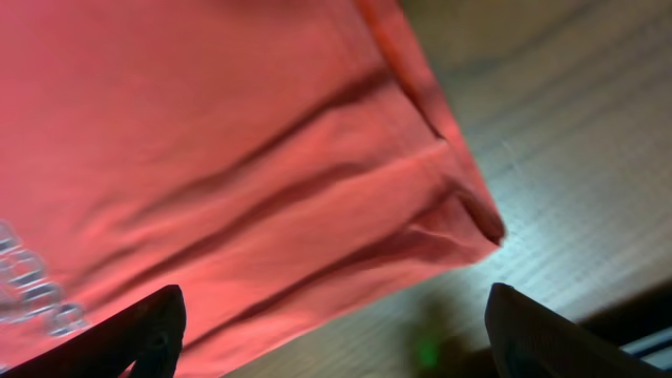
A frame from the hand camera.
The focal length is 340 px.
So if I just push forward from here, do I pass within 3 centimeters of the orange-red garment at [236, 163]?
no
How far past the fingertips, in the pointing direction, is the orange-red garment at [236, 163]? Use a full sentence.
In the gripper's forward direction, the gap from the tips to the orange-red garment at [236, 163] measures 13.1 centimeters.
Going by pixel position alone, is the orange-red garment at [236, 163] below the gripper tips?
No.
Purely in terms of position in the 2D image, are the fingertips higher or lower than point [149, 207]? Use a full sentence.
The fingertips are lower in the 2D image.
